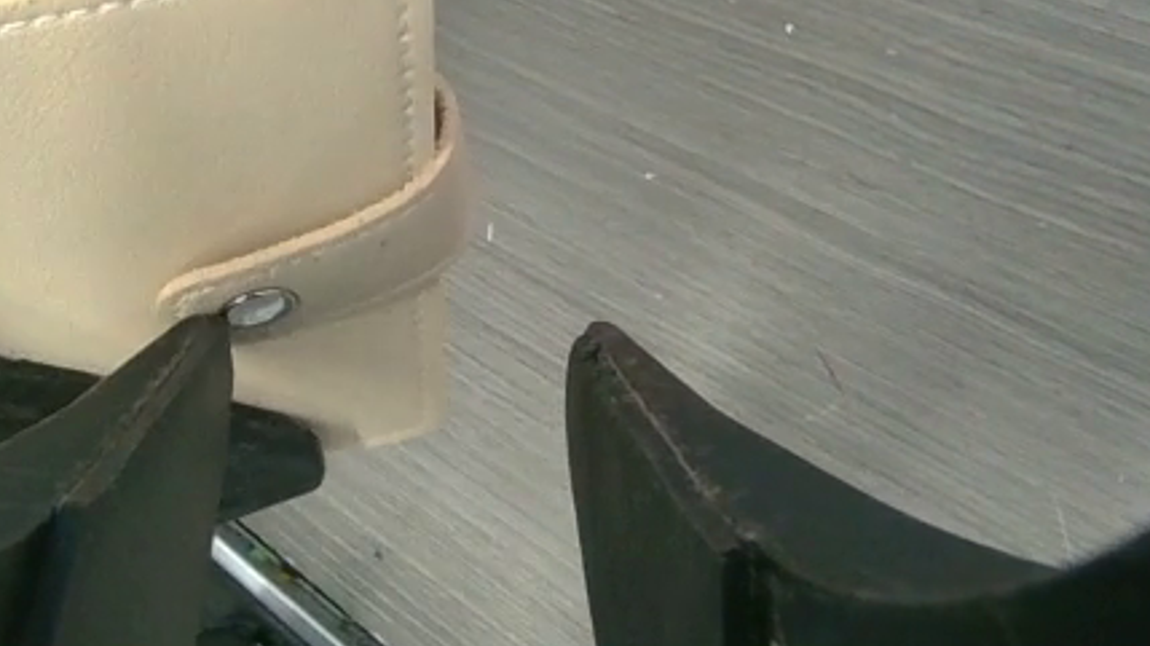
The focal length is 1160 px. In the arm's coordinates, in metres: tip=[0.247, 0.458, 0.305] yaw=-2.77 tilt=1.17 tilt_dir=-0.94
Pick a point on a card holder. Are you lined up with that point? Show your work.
Card holder: at (62, 159)
Where the gripper would land if lowered straight down: (855, 421)
Offset right in the image ≈ -0.010 m
Offset up in the image ≈ 0.016 m
Image right, in the arm's axes = (cos(yaw), sin(yaw)) = (cos(-2.77), sin(-2.77)) = (-0.932, -0.363)
Image up, in the arm's axes = (-sin(yaw), cos(yaw)) = (0.363, -0.932)
Move = offset right × image right + offset up × image up = -0.010 × (-0.932, -0.363) + 0.016 × (0.363, -0.932) = (0.015, -0.011) m
Target = tip + move = (0.247, 0.458) + (0.015, -0.011) = (0.262, 0.447) m
Length of the move = √(0.015² + (-0.011)²) = 0.019 m
Lined up (within 0.02 m)? 0.019 < 0.02, so yes
